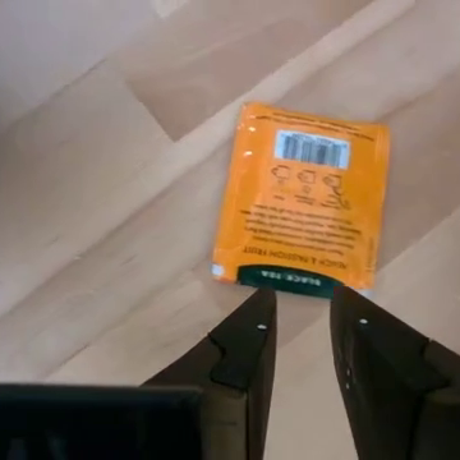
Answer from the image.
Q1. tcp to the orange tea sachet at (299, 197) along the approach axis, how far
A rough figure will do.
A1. 3in

